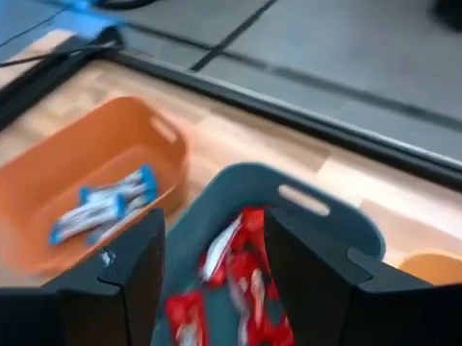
One statement says the orange bin at x=441, y=268 is right of the image centre; another says it is left. Which should be rejected, the second or the first?
[A] the first
[B] the second
Answer: [B]
The orange bin at x=441, y=268 sits toward which compass direction, east or west, if this photo was taken with the camera level and looking south?
[A] east
[B] west
Answer: [B]
